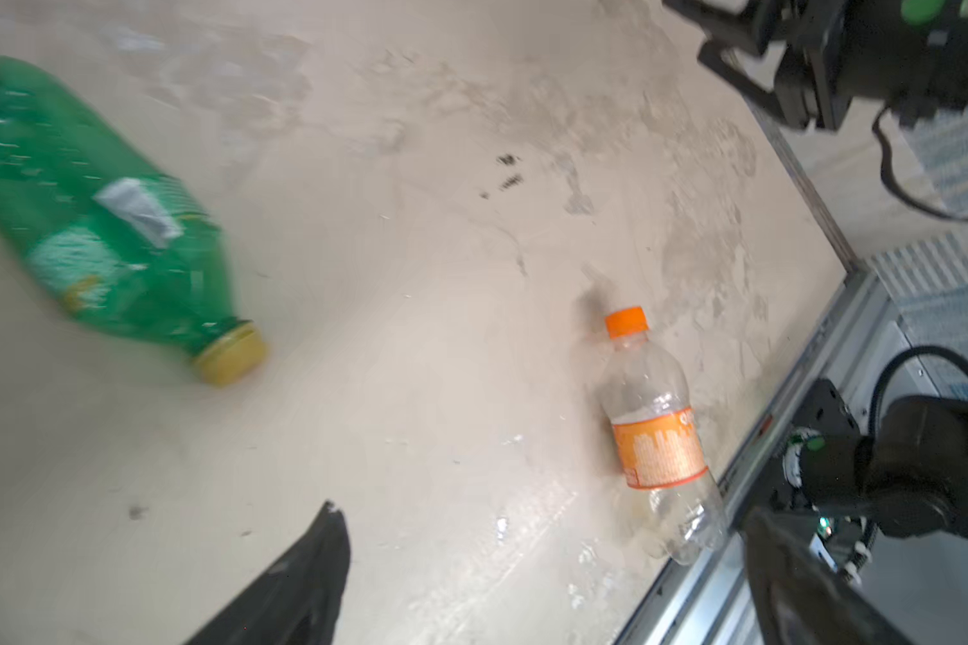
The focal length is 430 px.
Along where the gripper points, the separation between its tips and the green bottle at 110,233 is 0.12 meters.
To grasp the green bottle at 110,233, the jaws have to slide left.
